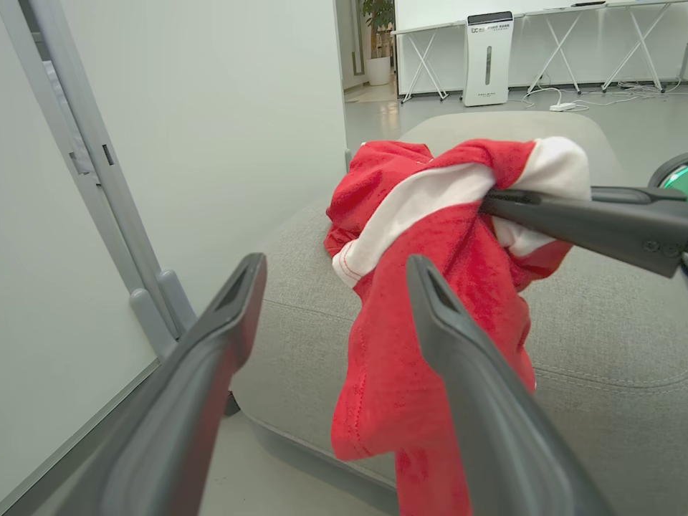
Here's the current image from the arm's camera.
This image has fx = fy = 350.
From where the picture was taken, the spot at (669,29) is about 95.4 inches away.
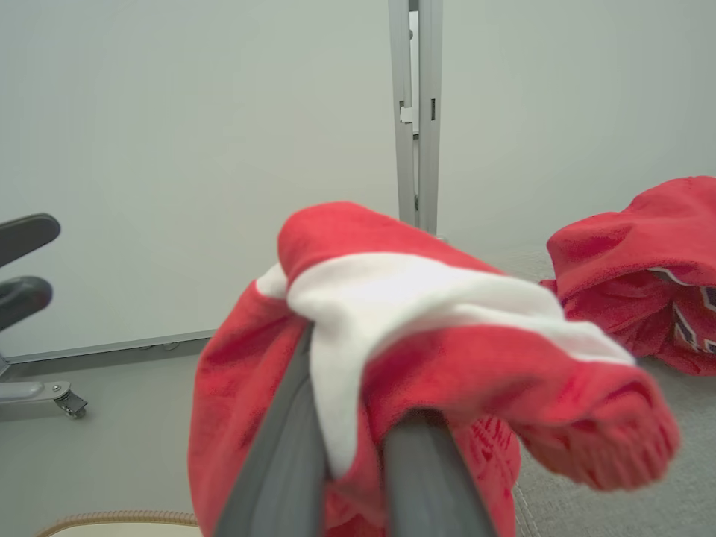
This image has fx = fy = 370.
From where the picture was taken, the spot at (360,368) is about 2.7 inches away.
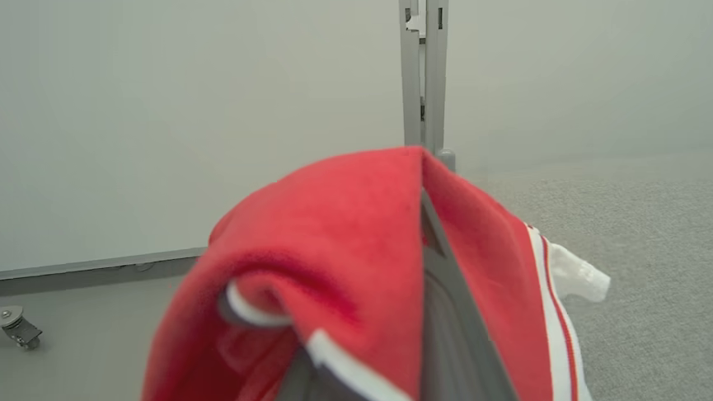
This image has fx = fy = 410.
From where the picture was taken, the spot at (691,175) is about 15.1 inches away.
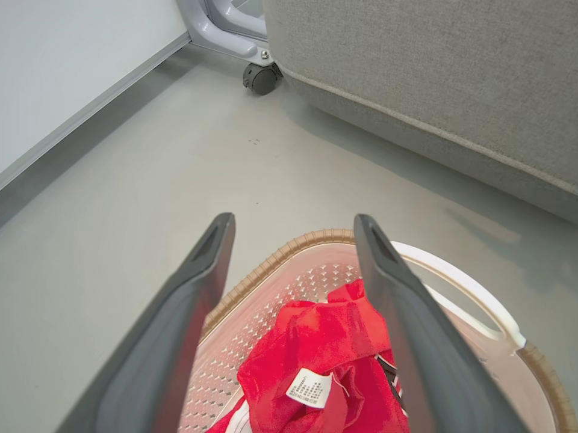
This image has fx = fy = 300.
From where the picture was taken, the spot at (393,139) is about 15.8 inches away.
